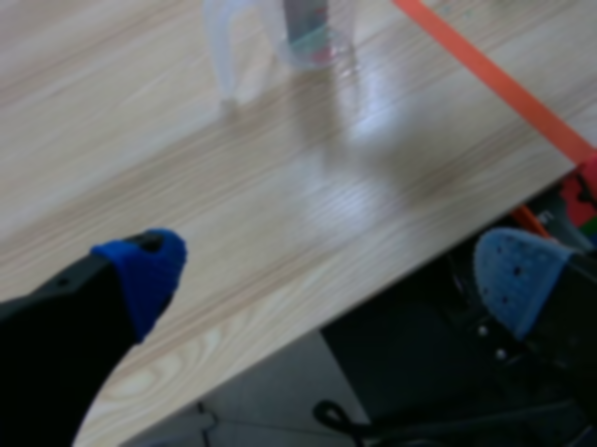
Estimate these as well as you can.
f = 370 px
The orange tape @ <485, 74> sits 301 mm from the camera.
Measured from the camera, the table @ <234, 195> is 295 mm away.
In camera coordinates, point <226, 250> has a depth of 278 mm.
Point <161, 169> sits 316 mm from the camera.
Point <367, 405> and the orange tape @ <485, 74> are 376 mm apart.
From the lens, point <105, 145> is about 338 mm away.
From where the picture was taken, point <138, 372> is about 253 mm away.
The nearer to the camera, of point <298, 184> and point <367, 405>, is point <298, 184>.
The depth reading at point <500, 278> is 96 mm.
